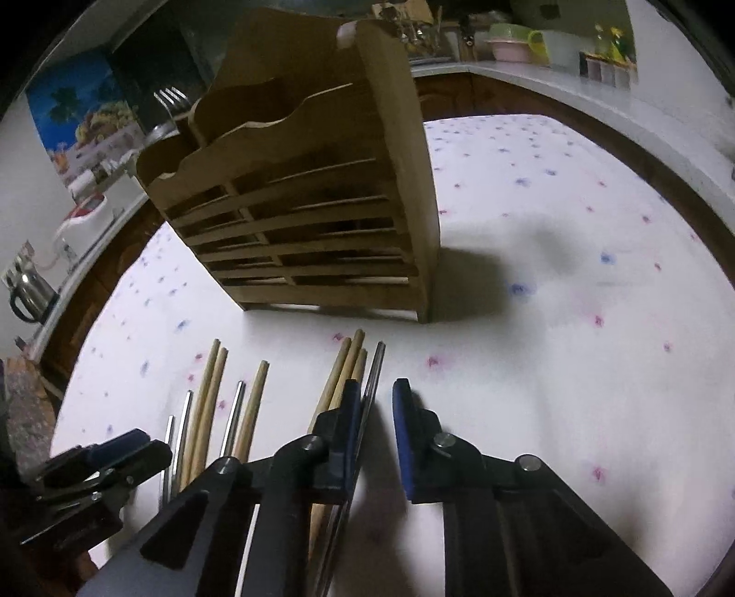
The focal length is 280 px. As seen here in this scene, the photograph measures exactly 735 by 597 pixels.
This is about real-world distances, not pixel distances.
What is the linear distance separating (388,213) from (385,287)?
0.04 meters

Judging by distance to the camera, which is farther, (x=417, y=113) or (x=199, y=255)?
(x=199, y=255)

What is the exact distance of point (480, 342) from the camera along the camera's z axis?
12.8 centimetres

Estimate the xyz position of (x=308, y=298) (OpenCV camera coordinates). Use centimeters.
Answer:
(-3.7, -0.9, 15.9)

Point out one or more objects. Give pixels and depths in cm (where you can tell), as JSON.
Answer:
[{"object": "fork", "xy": [172, 104]}, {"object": "slatted holder", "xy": [313, 184], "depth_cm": 9.4}, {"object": "steel chopstick", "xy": [375, 377], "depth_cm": 13.4}]

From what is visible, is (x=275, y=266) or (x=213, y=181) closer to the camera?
(x=213, y=181)

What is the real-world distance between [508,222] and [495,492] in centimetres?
17.0

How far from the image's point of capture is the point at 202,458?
126 millimetres

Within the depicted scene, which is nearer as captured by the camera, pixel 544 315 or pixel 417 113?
pixel 417 113

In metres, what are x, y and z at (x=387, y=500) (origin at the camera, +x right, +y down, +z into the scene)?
(0.006, 0.075, 0.097)

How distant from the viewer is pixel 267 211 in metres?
0.11

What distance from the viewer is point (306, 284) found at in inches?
5.83

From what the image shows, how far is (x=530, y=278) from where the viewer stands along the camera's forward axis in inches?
5.55

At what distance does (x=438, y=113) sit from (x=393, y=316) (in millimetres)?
1100

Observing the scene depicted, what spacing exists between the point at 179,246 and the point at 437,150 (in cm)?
37.1

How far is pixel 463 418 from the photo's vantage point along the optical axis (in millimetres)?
110

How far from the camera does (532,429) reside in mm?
96

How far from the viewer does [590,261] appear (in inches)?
5.27
